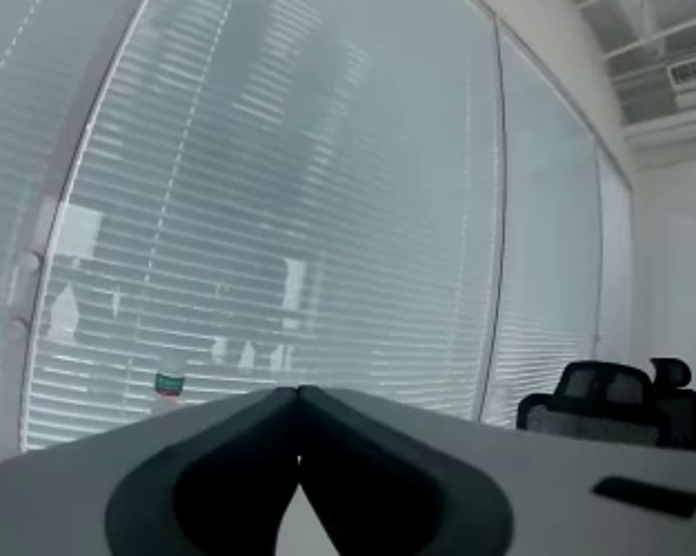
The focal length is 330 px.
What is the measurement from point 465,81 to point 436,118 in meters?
0.251

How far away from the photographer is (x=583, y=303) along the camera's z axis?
5.091 feet

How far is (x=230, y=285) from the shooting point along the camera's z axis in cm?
56.0

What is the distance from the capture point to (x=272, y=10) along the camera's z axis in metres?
0.578

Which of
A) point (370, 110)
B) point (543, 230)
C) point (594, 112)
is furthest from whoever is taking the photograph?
point (594, 112)

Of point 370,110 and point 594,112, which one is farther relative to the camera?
point 594,112

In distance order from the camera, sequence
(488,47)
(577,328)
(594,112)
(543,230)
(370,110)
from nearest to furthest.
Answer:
(370,110)
(488,47)
(543,230)
(577,328)
(594,112)

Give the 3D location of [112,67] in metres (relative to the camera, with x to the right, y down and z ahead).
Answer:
(-0.392, -0.351, 0.413)

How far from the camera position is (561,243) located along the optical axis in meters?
1.361

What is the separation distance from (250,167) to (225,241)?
0.475 ft

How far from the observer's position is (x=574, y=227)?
1.468m

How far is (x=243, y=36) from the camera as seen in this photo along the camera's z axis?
0.546 metres

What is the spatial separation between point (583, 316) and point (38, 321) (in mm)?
2022

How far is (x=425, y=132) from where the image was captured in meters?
0.847

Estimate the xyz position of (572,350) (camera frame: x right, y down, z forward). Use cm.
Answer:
(106.5, 35.8, 147.8)

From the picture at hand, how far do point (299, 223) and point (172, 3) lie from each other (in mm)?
508

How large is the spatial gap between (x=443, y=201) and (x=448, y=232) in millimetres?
85

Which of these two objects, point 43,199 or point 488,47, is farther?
point 488,47

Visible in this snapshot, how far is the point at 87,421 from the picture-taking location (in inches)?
16.57

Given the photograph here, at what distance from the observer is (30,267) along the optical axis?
369 millimetres

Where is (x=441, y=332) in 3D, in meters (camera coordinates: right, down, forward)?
(0.248, 0.146, 0.894)

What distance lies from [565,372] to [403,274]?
30.25 inches
